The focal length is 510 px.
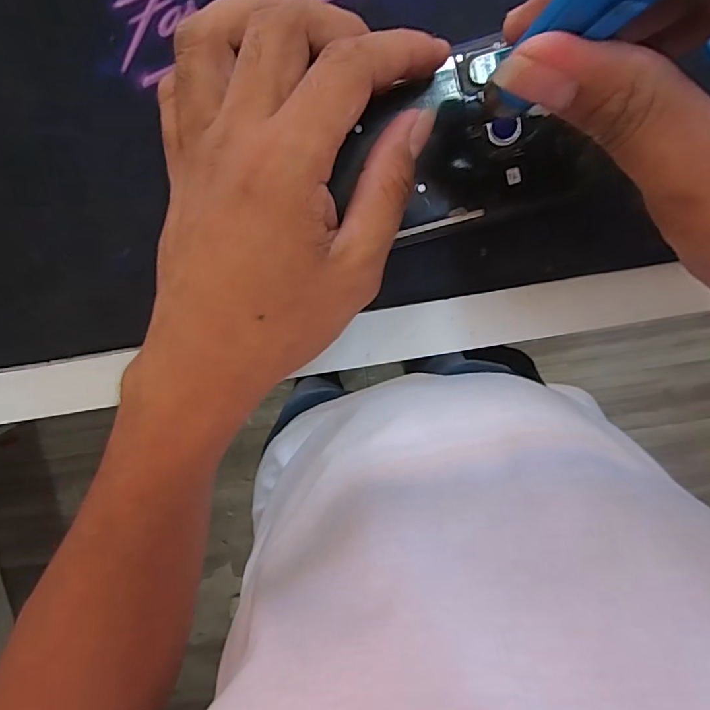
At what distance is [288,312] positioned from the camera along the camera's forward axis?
181 mm

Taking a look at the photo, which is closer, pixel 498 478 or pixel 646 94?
pixel 646 94

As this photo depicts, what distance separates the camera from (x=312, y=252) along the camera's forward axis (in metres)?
0.175

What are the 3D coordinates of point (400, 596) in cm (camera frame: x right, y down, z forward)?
(1.5, 8.4, 18.2)

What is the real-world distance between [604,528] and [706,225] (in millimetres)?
119

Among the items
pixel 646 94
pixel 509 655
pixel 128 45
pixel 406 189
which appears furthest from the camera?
pixel 128 45

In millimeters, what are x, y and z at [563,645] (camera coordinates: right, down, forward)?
(61, 87, 161)

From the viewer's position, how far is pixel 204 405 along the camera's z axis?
193 millimetres

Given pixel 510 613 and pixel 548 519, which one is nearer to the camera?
pixel 510 613

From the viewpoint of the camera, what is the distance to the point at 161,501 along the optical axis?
208mm

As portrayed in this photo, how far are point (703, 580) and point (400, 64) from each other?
7.72 inches

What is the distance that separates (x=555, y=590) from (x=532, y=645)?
2.5 centimetres

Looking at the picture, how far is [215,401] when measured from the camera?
7.63 inches

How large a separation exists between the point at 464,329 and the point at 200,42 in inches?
6.20

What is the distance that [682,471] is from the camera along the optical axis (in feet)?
4.219

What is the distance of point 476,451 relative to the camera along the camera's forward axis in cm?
27.0

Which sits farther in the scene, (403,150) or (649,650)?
(403,150)

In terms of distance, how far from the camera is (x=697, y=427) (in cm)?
122.4

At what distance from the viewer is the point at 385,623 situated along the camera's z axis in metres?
0.173

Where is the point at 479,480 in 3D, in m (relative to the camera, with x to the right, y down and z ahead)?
(0.057, 0.059, 0.249)

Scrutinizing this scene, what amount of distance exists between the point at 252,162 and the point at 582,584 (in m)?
0.178

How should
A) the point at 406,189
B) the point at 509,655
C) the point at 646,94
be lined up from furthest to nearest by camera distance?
1. the point at 406,189
2. the point at 509,655
3. the point at 646,94

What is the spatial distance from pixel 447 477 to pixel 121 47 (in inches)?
9.59
